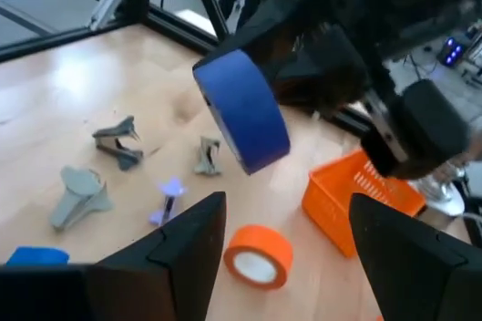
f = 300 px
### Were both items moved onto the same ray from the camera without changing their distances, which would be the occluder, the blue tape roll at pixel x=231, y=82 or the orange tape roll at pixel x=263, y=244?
the blue tape roll

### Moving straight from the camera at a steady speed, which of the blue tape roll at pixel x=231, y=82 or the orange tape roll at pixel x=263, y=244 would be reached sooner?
the blue tape roll

